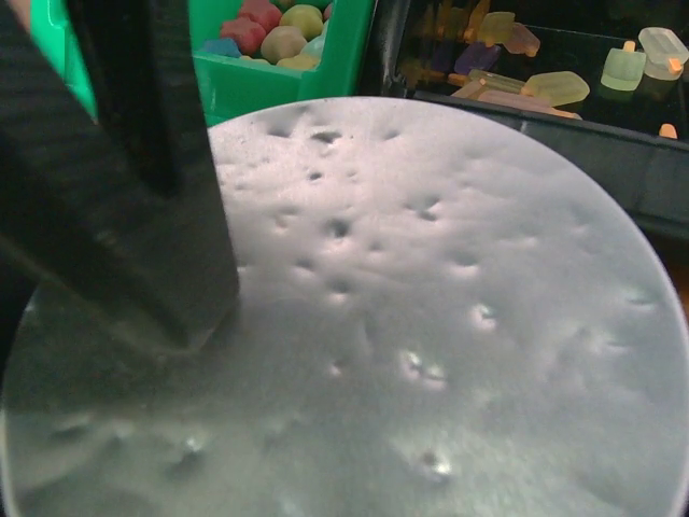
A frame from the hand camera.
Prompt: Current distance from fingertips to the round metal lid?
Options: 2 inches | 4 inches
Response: 2 inches

